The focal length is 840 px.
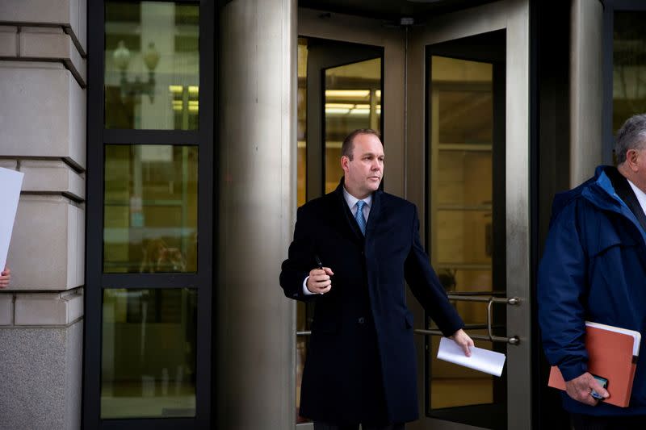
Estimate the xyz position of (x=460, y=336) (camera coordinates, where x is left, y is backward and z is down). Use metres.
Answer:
(-0.60, -3.70, 0.53)

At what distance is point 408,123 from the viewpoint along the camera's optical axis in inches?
226

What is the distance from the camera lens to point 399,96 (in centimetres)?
571

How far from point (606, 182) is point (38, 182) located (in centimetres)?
297

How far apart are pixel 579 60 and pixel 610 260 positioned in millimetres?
2345

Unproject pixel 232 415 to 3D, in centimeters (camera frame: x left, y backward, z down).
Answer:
(56, -517, 123)

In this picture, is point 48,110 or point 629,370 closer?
point 629,370

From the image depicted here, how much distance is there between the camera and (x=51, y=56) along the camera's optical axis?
458 centimetres

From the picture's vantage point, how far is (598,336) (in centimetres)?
303

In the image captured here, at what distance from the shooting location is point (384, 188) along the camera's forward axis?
5.75 metres

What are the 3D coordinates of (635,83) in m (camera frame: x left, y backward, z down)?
(-2.05, -5.55, -0.87)

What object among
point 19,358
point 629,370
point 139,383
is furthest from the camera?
point 139,383

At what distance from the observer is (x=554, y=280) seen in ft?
10.2

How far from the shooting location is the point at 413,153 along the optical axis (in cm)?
573

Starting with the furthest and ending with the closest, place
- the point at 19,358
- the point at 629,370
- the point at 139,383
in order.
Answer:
the point at 139,383 → the point at 19,358 → the point at 629,370

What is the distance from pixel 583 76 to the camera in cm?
509

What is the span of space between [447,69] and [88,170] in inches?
95.9

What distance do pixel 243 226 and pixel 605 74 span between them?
2.53 metres

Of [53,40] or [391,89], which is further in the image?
[391,89]

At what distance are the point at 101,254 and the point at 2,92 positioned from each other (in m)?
1.16

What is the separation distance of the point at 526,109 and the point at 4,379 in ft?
11.2

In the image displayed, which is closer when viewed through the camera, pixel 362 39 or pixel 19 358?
pixel 19 358

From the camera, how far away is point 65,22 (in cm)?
461
